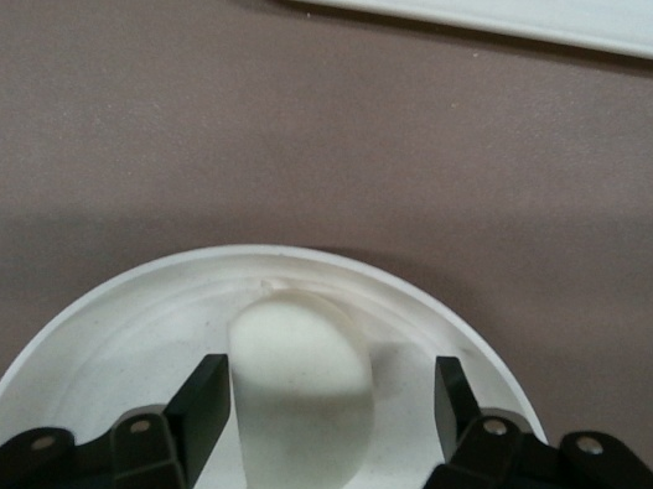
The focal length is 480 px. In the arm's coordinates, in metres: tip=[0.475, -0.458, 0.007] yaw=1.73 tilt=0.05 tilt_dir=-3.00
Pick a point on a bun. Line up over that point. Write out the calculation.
Bun: pixel (300, 388)
Where the gripper would land: (330, 394)
Gap right in the image ≈ -0.006 m
Gap up in the image ≈ 0.013 m
Image right, in the arm's axes = (cos(yaw), sin(yaw)) = (cos(1.73), sin(1.73)) = (-0.159, 0.987)
Image up, in the arm's axes = (-sin(yaw), cos(yaw)) = (-0.987, -0.159)
Move = gap right × image right + gap up × image up = -0.006 × (-0.159, 0.987) + 0.013 × (-0.987, -0.159) = (-0.012, -0.008) m
New position = tip + move = (0.475, -0.458) + (-0.012, -0.008) = (0.463, -0.466) m
Length of the move = √((-0.012)² + (-0.008)²) = 0.014 m
Already lined up (within 0.02 m)? 0.014 < 0.02, so yes
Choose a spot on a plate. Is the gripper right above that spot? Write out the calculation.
Plate: pixel (134, 313)
Where the gripper would land: (330, 394)
Gap right in the image ≈ -0.067 m
Gap up in the image ≈ 0.028 m
Image right, in the arm's axes = (cos(yaw), sin(yaw)) = (cos(1.73), sin(1.73)) = (-0.159, 0.987)
Image up, in the arm's axes = (-sin(yaw), cos(yaw)) = (-0.987, -0.159)
Move = gap right × image right + gap up × image up = -0.067 × (-0.159, 0.987) + 0.028 × (-0.987, -0.159) = (-0.017, -0.071) m
New position = tip + move = (0.475, -0.458) + (-0.017, -0.071) = (0.458, -0.529) m
Length of the move = √((-0.017)² + (-0.071)²) = 0.073 m
Lined up (within 0.02 m)? 0.073 ≥ 0.02, so no
